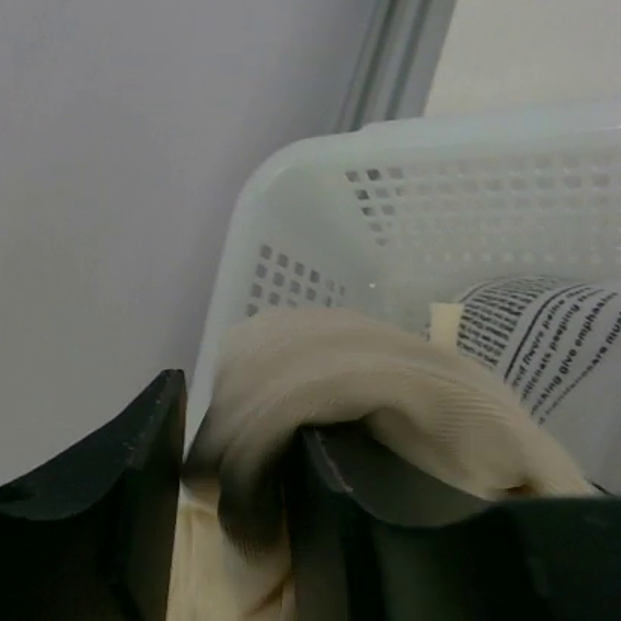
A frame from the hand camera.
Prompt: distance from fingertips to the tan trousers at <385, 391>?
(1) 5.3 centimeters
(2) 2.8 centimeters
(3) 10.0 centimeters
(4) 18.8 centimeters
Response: (1) 5.3 centimeters

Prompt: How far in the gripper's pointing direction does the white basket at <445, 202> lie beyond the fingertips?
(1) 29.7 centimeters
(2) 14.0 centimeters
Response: (2) 14.0 centimeters

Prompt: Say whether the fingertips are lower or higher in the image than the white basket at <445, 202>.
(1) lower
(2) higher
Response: (1) lower

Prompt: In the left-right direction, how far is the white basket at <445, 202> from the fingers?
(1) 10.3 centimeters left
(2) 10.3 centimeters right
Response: (2) 10.3 centimeters right

